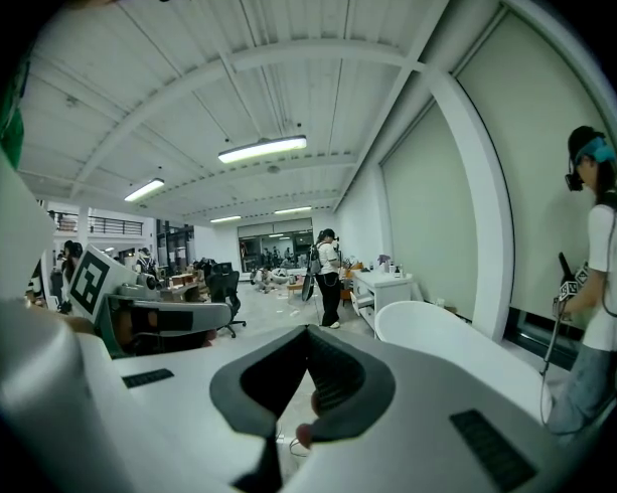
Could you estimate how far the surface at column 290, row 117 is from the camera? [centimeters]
The camera sees the surface at column 290, row 117 at a depth of 157.8 centimeters.
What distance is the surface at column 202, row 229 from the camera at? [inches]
The depth of the surface at column 202, row 229 is 173.3 inches.
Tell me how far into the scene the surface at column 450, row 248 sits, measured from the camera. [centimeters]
From the viewpoint of this photo, the surface at column 450, row 248 is 112.5 centimeters away.
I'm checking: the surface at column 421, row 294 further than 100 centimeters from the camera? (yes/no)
Yes.
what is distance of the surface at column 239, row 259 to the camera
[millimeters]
The distance from the camera to the surface at column 239, row 259 is 4487 millimeters.
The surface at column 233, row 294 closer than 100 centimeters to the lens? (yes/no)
No.
